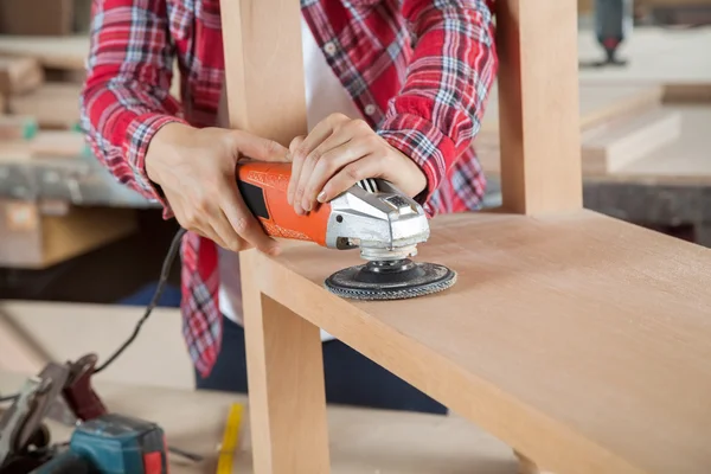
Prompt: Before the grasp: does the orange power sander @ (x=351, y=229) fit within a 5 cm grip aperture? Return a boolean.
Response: false

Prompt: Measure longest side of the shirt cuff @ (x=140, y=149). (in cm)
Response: It's about 11.1 cm long.

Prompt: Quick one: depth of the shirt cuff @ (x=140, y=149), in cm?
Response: I'd estimate 170.8 cm.

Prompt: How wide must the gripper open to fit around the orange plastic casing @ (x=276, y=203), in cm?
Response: It's about 6.3 cm across.

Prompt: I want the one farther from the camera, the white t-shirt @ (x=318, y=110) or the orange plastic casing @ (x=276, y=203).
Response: The white t-shirt is more distant.

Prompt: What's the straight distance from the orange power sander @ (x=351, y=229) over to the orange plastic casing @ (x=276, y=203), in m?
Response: I get 0.114 m.

